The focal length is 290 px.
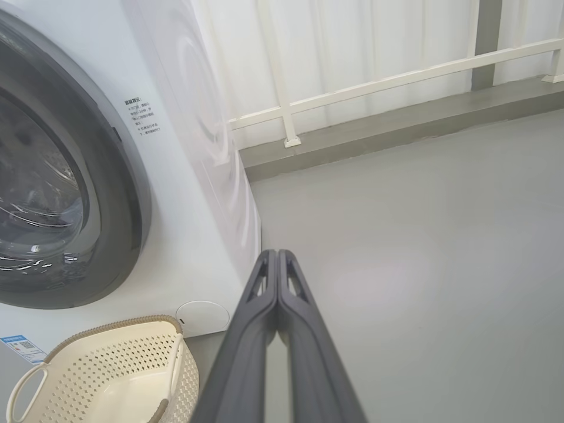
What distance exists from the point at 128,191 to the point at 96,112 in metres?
0.101

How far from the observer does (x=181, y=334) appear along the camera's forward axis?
1.588 feet

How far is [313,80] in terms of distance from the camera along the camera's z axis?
52.11 inches

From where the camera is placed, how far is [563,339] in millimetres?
477

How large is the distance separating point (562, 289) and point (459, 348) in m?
0.251

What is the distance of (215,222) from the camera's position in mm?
469

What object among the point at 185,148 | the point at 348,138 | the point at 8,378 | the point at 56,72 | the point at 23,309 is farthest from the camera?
the point at 348,138

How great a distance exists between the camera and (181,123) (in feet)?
1.374

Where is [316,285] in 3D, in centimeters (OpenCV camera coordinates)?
(8.3, 18.2, 70.7)

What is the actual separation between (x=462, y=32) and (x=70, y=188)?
59.24 inches

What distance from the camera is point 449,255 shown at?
69.7 cm

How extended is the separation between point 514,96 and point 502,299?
107.8 centimetres

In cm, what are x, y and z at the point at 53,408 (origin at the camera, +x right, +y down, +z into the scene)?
(-42.9, 36.8, 47.4)

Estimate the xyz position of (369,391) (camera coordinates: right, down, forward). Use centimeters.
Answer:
(14.7, 30.6, 47.3)

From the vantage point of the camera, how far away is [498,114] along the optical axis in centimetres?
123.0

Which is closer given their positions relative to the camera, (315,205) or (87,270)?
(87,270)

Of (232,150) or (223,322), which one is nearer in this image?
(223,322)

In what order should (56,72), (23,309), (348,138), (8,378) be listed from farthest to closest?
(348,138), (8,378), (23,309), (56,72)

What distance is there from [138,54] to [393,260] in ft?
2.171

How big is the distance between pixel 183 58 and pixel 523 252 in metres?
0.812

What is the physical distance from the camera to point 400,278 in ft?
2.200

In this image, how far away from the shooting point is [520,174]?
0.908m
